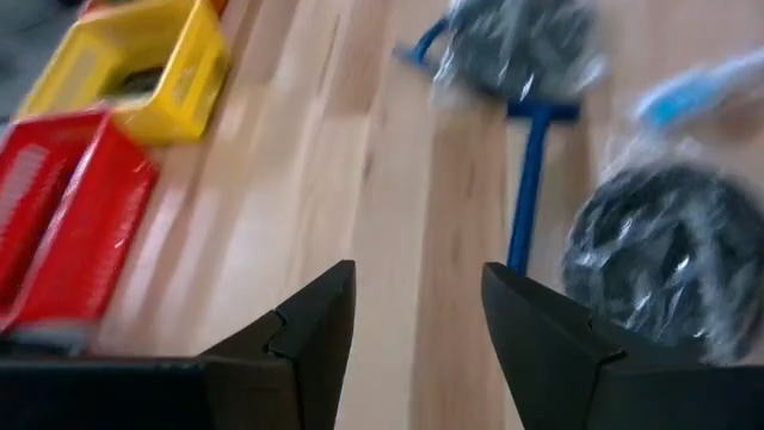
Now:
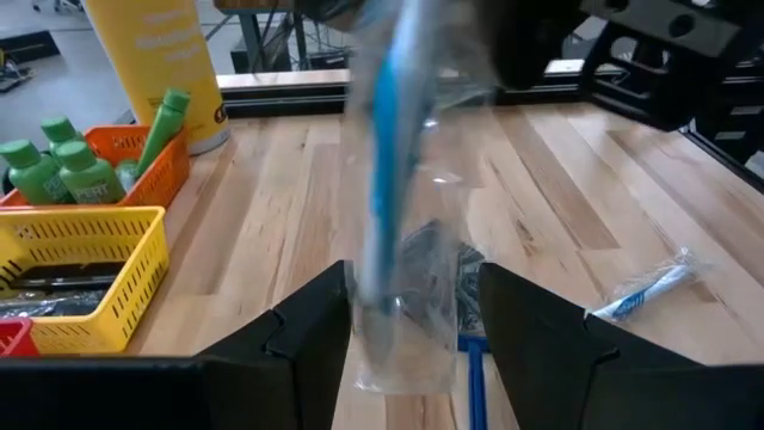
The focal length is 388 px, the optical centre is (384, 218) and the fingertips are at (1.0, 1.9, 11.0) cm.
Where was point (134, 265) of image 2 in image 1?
[185, 49]
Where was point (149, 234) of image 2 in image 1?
[192, 18]
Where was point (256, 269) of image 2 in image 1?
[310, 51]
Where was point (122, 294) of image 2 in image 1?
[181, 77]
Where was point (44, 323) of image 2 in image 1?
[123, 110]
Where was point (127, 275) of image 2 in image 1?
[179, 57]
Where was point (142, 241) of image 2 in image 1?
[187, 25]
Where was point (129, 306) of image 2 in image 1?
[194, 92]
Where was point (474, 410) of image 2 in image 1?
[519, 204]
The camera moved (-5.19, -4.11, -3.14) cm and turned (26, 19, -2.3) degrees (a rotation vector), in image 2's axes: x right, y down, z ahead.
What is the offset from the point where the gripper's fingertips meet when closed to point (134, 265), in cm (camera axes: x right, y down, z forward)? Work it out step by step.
Match in image 1: (185, 49)
Lens distortion: small
Corrected for the turn = (185, 49) rotated by (-26, -19, 2.3) degrees = (21, 207)
Shift in x = 21 - 134 = -113 px
Pixels from centre = 21 - 384 = -363 px
Depth = (focal length * move right - pixels from centre * move ahead) / shift = (388 * (-5.19) - (-363) * (-3.14)) / (-113) = (-2013.72 - 1139.82) / (-113) = -3153.54 / (-113) = 27.9 cm
Right of the camera: about -18.2 cm
Down from the camera: about 3.4 cm
Offset = (right, down, depth) - fingertips = (-18.2, 3.4, 27.9) - (1.0, 1.9, 11.0) = (-19.2, 1.5, 16.9) cm
If I closed now, would that point be between the fingertips? no
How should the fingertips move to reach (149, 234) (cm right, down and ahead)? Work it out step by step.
Match in image 1: (192, 18)
Lens distortion: small
Corrected for the turn = (192, 18) rotated by (-26, -19, 2.3) degrees = (43, 178)
Shift in x = 43 - 149 = -106 px
Pixels from centre = 43 - 384 = -341 px
Depth = (focal length * move right - pixels from centre * move ahead) / shift = (388 * (-5.19) - (-341) * (-3.14)) / (-106) = (-2013.72 - 1070.74) / (-106) = -3084.46 / (-106) = 29.1 cm
Right of the camera: about -17.8 cm
Down from the camera: about 1.2 cm
Offset = (right, down, depth) - fingertips = (-17.8, 1.2, 29.1) - (1.0, 1.9, 11.0) = (-18.8, -0.7, 18.1) cm
If I closed now, would that point be between the fingertips? no
